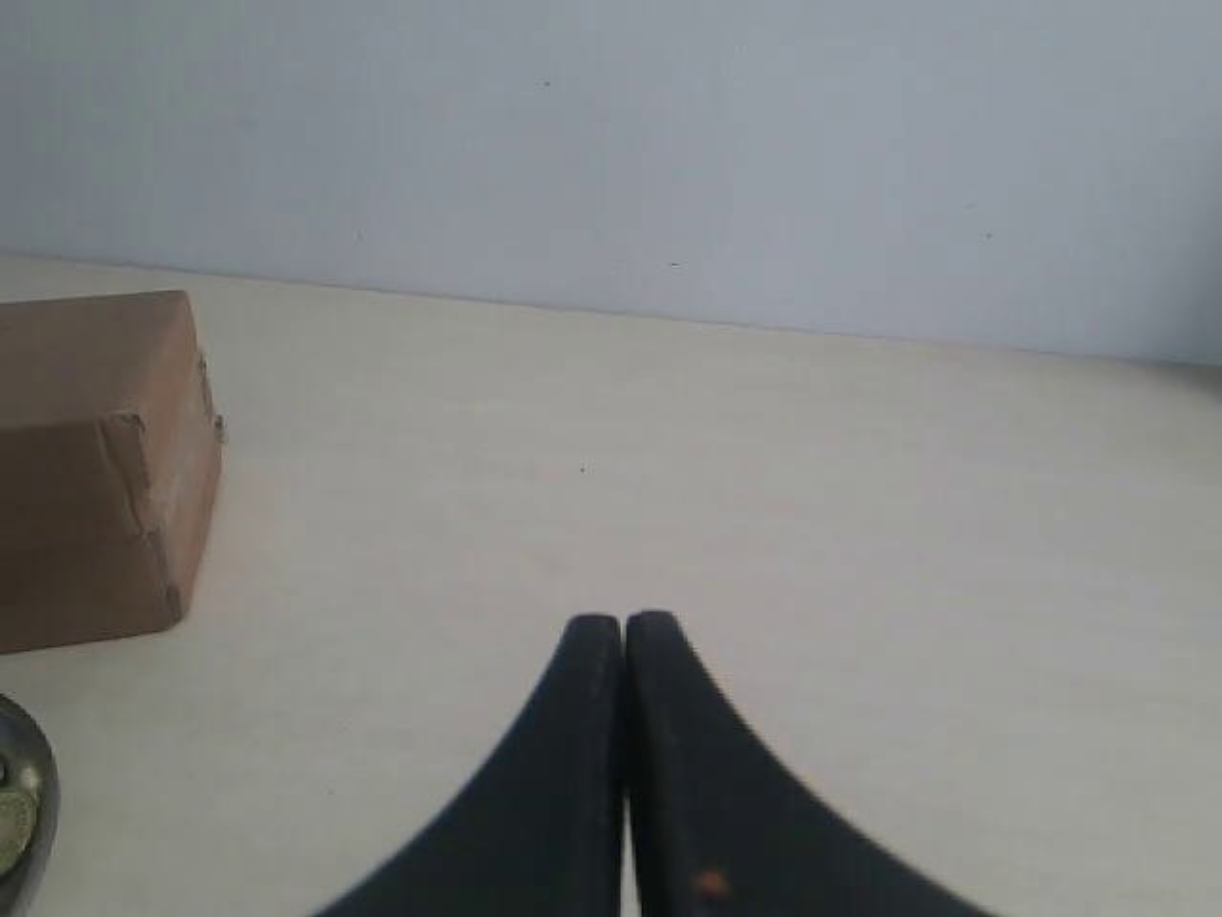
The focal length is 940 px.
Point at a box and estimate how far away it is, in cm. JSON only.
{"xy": [96, 469], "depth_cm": 35.5}
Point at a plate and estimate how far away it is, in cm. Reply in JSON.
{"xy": [35, 820], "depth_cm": 29.5}
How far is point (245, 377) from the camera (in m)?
0.594
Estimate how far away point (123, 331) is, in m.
0.405
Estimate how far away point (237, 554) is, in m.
0.444
